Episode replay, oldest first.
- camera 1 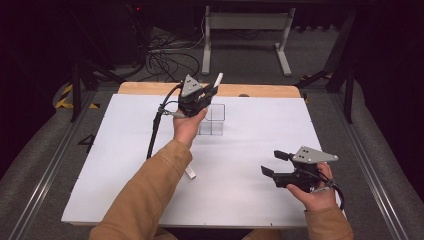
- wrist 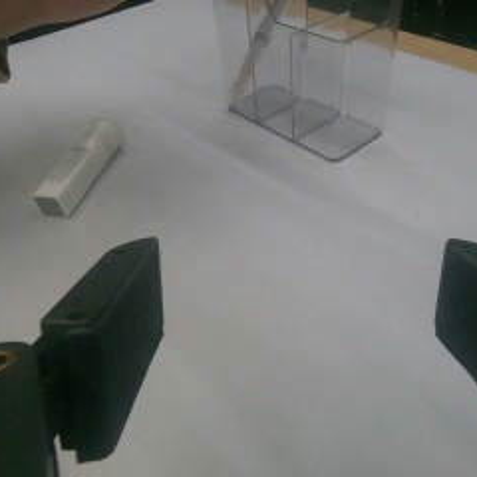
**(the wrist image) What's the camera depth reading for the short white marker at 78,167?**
29.3 cm.

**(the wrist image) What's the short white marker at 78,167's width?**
Around 2.5 cm, I'd say.

